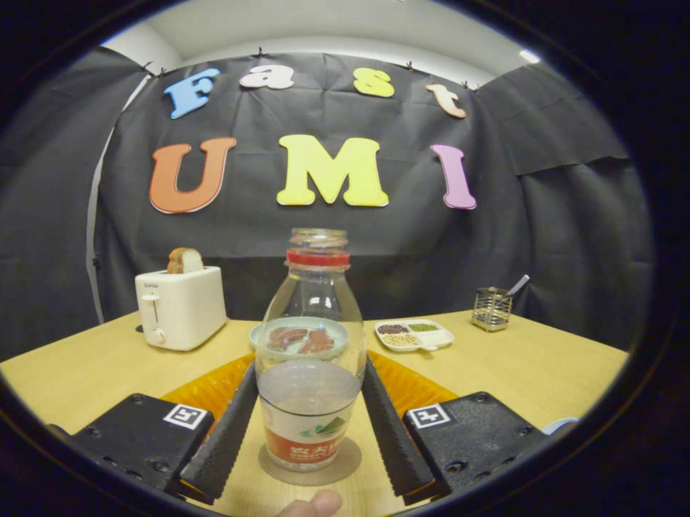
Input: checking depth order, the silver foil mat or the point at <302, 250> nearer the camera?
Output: I don't see the silver foil mat anywhere in the frame.
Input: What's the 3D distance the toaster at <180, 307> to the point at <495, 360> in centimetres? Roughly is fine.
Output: ~54 centimeters
